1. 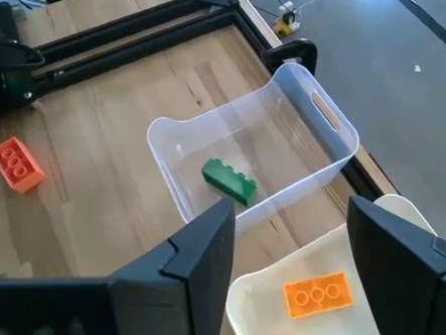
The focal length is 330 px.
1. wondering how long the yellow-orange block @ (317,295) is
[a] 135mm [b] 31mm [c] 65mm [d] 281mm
c
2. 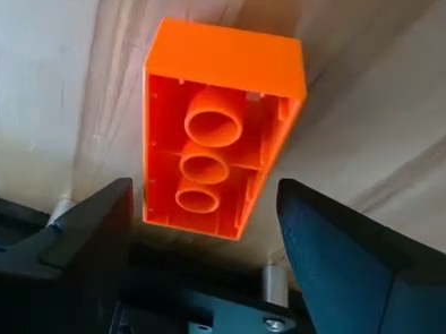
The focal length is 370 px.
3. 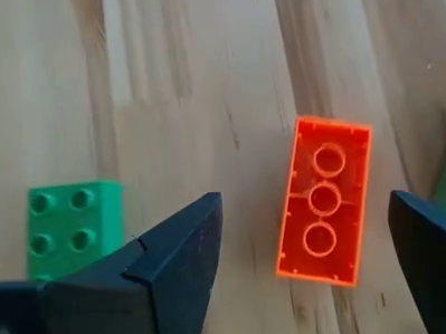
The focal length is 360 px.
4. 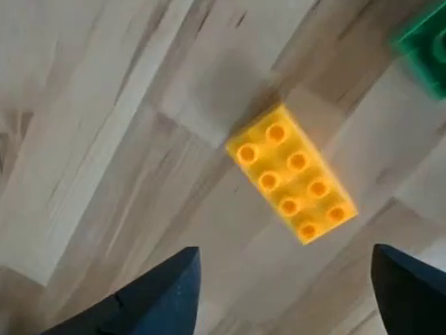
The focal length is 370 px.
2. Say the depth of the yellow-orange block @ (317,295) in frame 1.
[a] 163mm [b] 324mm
b
